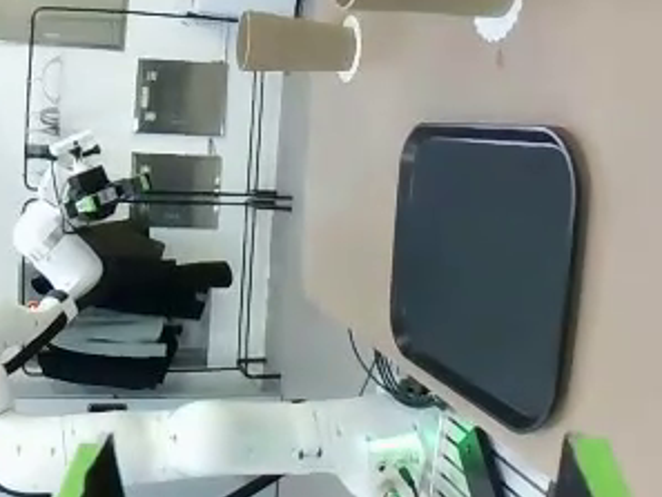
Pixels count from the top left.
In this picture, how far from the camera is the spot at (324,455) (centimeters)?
Close to 115.2 cm.
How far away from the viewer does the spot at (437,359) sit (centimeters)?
The spot at (437,359) sits about 85.4 cm away.
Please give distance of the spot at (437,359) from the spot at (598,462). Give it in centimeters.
It's about 73.8 cm.
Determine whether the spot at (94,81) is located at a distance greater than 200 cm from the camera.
yes
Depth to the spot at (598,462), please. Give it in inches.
Estimated at 4.9 in.
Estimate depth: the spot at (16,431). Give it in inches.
The camera is 40.5 in from the spot at (16,431).
